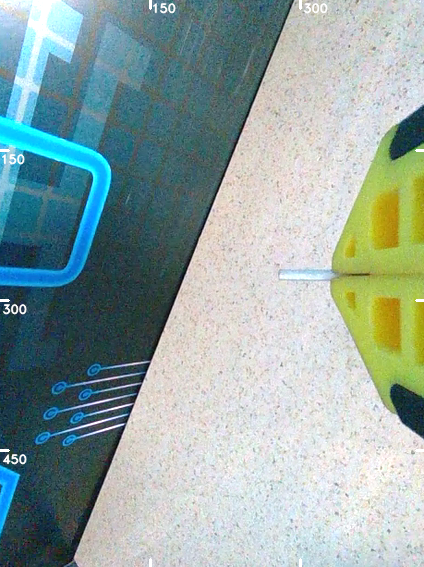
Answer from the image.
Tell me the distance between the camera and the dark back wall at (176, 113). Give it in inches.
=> 13.8
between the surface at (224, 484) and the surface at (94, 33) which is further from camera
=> surface at (224, 484)
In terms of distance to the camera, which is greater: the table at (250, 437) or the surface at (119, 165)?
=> table at (250, 437)
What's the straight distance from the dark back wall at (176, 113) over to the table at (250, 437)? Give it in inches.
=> 13.7
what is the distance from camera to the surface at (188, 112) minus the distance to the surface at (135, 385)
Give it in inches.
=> -5.9
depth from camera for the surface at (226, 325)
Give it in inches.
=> 16.7
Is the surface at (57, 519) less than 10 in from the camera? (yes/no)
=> No.
